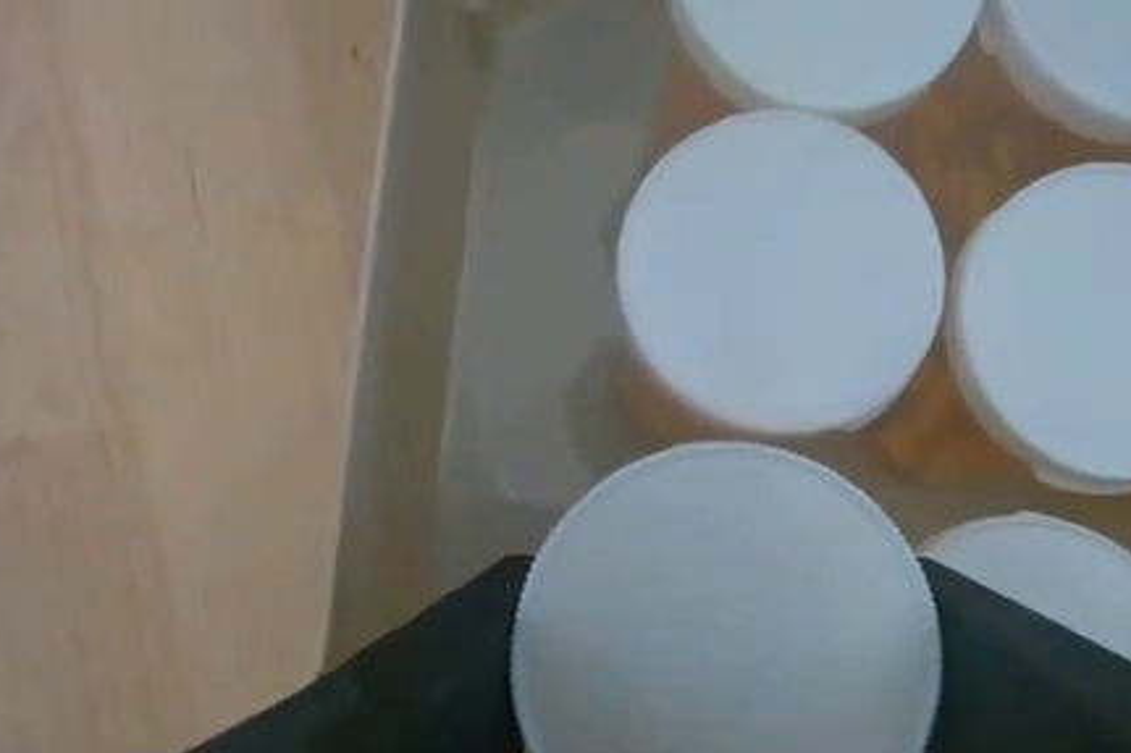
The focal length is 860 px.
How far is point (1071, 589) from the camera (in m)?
0.133
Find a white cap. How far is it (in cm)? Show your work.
Location: (725, 628)
Endpoints: (513, 663), (938, 663)
Span in pixels = 938 - 513 = 425 px
True span ≈ 4.3 cm
Depth = focal length · true span / span in pixels = 860 · 4.3 / 425 = 8.7 cm
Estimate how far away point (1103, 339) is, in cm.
11.8
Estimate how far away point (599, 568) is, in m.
0.087
